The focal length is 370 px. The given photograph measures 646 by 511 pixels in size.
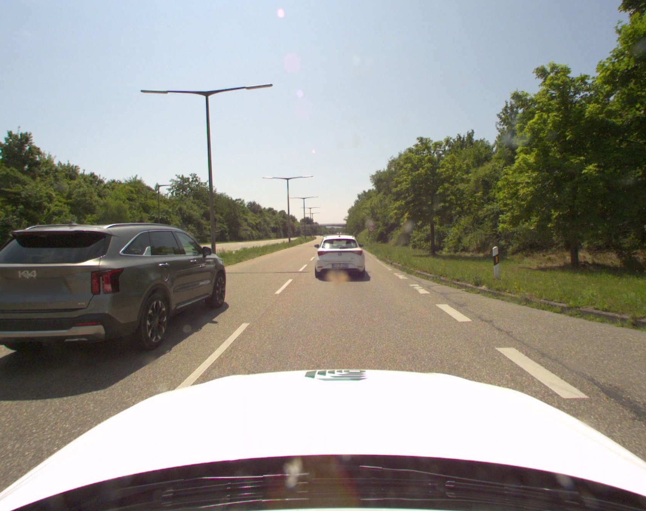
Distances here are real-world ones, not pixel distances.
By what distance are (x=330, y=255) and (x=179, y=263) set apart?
634 centimetres

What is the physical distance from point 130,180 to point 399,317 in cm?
6640

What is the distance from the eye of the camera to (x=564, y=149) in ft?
42.9

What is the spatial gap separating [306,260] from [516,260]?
36.1 feet

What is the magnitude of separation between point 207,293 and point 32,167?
43391 millimetres

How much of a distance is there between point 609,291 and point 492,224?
14379mm

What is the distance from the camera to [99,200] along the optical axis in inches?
1720

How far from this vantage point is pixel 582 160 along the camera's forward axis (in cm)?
1189

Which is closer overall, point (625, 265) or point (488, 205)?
point (625, 265)

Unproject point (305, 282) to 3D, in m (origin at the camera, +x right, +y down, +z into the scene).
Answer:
(-0.56, 0.82, 11.79)

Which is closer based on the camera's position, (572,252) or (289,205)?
(572,252)

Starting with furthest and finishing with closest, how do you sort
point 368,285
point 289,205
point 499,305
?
point 289,205, point 368,285, point 499,305

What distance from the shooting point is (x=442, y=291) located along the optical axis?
9535 millimetres

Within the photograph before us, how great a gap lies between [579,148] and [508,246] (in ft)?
23.8

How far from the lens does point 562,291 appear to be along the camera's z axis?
7.08 meters

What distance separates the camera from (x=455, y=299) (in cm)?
836

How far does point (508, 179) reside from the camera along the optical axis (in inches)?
546

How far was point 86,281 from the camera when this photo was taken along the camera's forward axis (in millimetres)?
3837

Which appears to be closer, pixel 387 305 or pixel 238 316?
pixel 238 316

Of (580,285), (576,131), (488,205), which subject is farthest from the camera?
(488,205)

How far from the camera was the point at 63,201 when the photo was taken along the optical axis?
124 ft

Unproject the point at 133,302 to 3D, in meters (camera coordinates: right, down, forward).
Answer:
(-2.33, 0.56, 4.67)

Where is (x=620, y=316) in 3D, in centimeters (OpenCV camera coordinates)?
(477, 96, 594)
